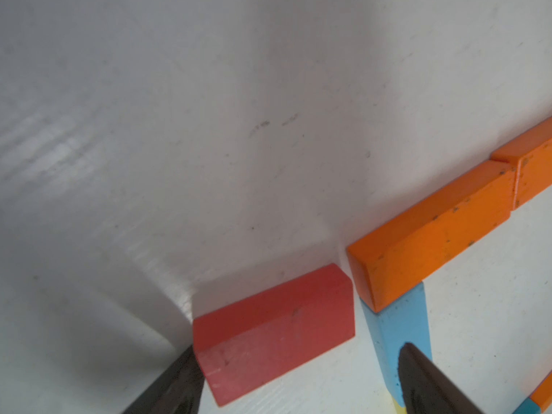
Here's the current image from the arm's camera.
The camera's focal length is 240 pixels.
To grasp the red block at (258, 337), the gripper must open about 3 centimetres.
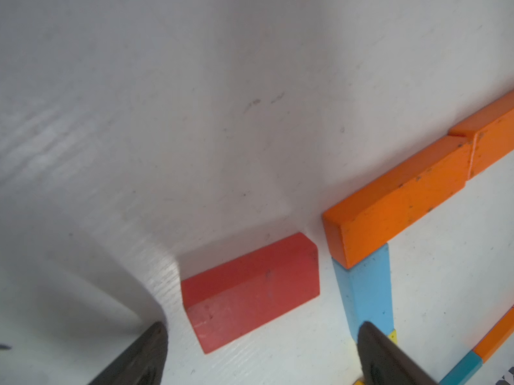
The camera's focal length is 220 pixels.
To grasp the orange block at (362, 222), the gripper must open about 3 centimetres.
